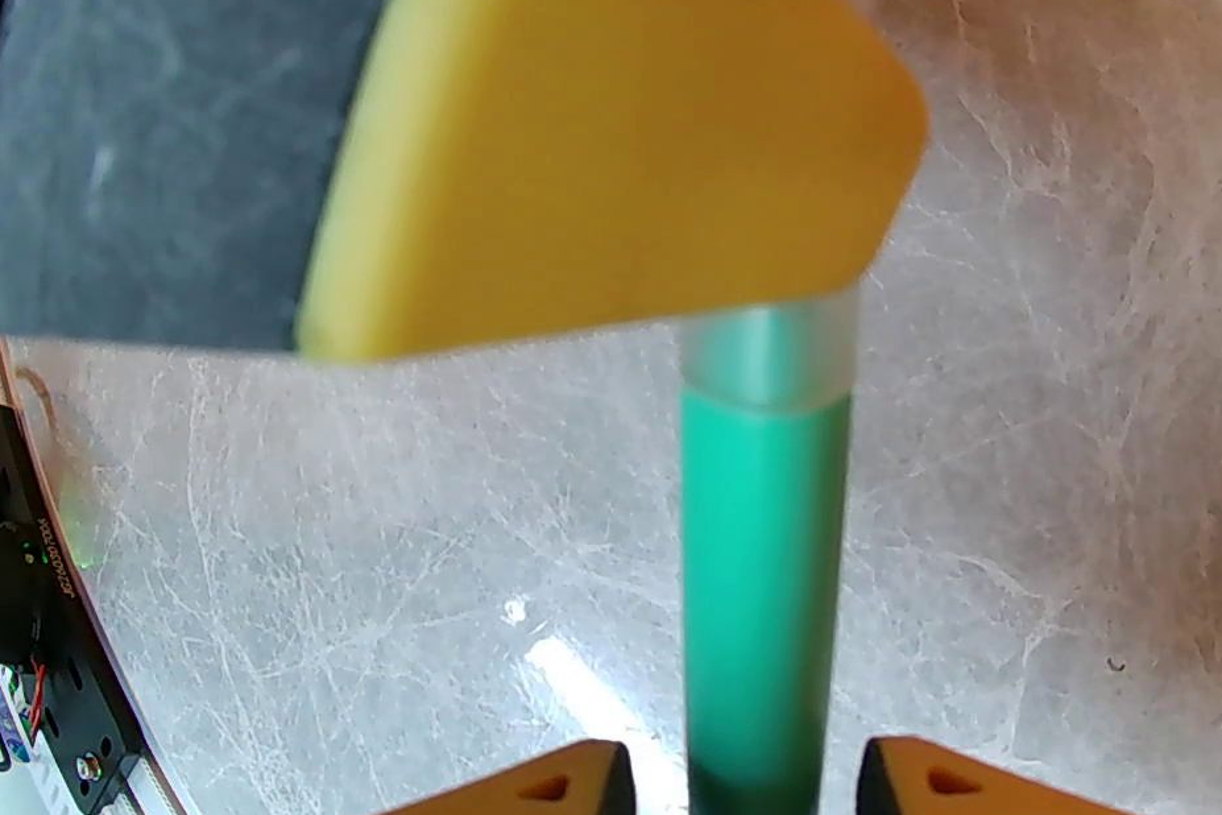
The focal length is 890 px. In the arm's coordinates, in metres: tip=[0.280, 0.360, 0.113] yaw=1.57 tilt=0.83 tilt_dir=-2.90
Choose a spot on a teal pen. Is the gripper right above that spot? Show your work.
Teal pen: pixel (766, 628)
Where the gripper would land: (743, 748)
Gap right in the image ≈ 0.006 m
Gap up in the image ≈ 0.015 m
Image right, in the arm's axes = (cos(yaw), sin(yaw)) = (cos(1.57), sin(1.57)) = (0.001, 1.000)
Image up, in the arm's axes = (-sin(yaw), cos(yaw)) = (-1.000, 0.001)
Move = gap right × image right + gap up × image up = 0.006 × (0.001, 1.000) + 0.015 × (-1.000, 0.001) = (-0.015, 0.006) m
New position = tip + move = (0.280, 0.360) + (-0.015, 0.006) = (0.265, 0.366) m
Distance to move = √((-0.015)² + 0.006²) = 0.016 m
Lined up (within 0.02 m)? 0.016 < 0.02, so yes
